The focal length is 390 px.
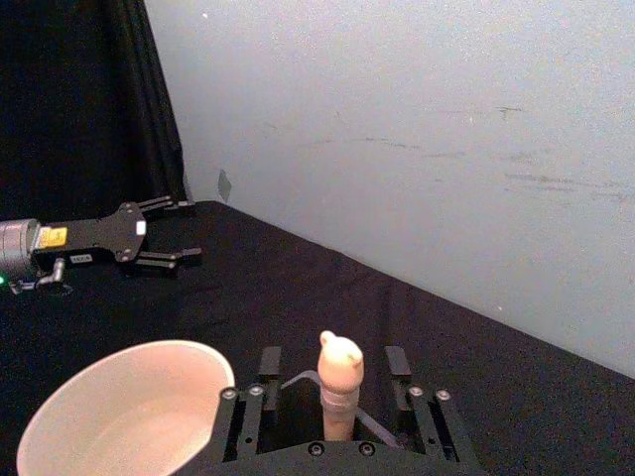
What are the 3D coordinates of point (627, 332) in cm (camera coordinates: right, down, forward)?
(27.0, 8.2, 33.4)

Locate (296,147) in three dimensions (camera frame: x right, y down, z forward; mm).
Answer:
(-30, -143, 615)

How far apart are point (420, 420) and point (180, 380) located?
0.248m

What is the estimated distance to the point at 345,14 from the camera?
459mm

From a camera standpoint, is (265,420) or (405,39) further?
(405,39)

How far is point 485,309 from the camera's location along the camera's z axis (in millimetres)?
438

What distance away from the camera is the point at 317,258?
59.1 centimetres

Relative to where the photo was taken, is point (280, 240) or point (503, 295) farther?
point (280, 240)

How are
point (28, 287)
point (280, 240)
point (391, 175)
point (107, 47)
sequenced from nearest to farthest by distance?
point (28, 287)
point (391, 175)
point (280, 240)
point (107, 47)

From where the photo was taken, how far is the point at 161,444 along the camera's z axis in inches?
11.66

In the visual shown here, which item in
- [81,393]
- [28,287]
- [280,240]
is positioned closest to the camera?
[81,393]

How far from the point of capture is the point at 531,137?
1.133ft

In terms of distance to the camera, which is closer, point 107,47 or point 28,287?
point 28,287

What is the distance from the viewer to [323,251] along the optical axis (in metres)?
0.611

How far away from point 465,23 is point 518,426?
0.350m

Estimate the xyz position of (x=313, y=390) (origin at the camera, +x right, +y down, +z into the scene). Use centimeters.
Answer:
(-0.1, 7.5, 19.3)

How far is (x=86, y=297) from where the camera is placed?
1.783 feet

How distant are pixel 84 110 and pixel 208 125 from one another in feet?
0.978

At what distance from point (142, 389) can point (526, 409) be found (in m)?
0.310

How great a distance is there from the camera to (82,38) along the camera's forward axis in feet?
2.738

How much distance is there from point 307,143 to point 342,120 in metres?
0.088

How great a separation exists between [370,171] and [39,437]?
42.0 centimetres

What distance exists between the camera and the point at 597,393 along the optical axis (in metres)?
0.319
